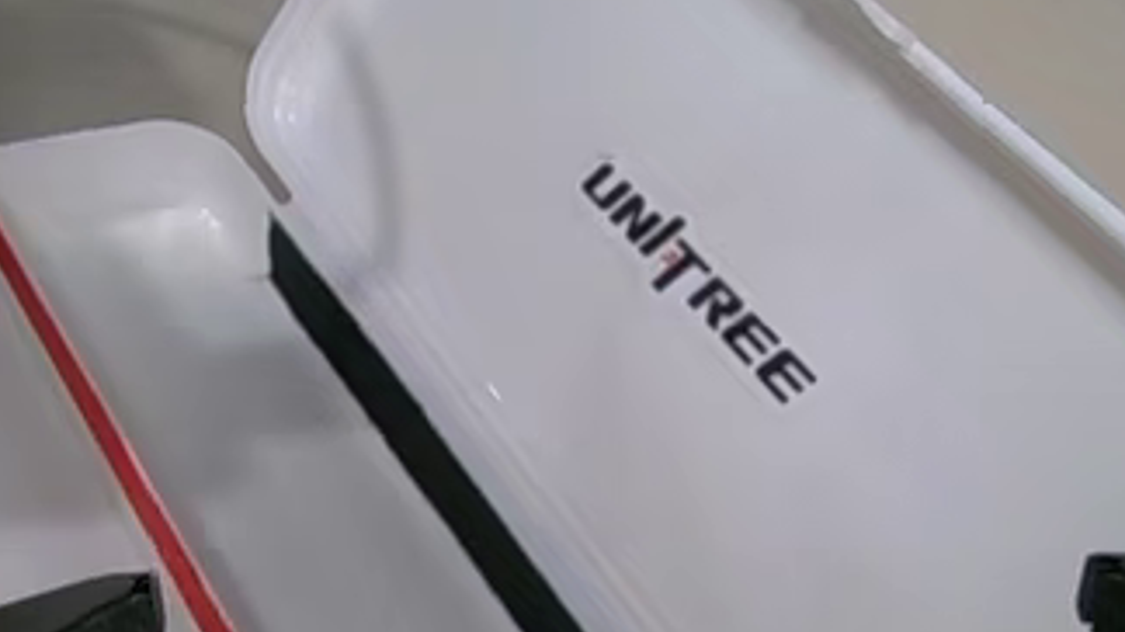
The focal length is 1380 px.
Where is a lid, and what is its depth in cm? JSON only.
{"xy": [803, 369], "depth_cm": 18.7}
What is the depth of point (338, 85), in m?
0.237
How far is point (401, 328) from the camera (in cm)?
22.6
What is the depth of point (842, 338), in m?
0.184
